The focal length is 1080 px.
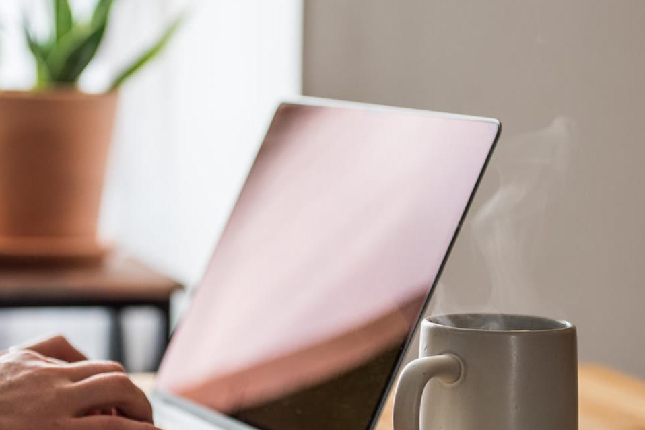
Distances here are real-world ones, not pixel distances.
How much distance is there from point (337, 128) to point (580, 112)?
11.7 inches

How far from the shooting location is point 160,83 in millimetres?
2214

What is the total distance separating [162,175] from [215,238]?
498mm

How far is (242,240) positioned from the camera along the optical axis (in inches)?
36.1

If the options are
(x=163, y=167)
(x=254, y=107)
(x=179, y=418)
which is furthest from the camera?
(x=163, y=167)

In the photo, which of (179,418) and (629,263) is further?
(629,263)

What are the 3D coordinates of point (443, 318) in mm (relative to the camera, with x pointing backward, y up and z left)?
(-636, -61, -70)

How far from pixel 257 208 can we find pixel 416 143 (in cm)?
19

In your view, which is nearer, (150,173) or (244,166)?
(244,166)

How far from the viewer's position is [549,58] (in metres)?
1.05

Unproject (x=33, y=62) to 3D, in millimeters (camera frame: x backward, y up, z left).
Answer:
(-2053, 294, 556)

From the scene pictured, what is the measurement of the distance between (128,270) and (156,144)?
1.85 ft

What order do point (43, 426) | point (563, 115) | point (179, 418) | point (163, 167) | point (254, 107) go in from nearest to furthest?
point (43, 426) → point (179, 418) → point (563, 115) → point (254, 107) → point (163, 167)

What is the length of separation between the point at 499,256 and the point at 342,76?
1.61 ft

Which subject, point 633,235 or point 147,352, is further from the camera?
point 147,352

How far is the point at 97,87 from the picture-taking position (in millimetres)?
2150

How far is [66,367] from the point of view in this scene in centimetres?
72

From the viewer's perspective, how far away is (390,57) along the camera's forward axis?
1.12 meters

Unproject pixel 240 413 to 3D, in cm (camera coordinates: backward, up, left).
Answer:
(-79, -15, 6)

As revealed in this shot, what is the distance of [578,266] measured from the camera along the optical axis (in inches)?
43.1

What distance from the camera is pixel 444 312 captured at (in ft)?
2.44

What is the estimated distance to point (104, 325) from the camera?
226 cm

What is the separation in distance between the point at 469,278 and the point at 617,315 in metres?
0.40
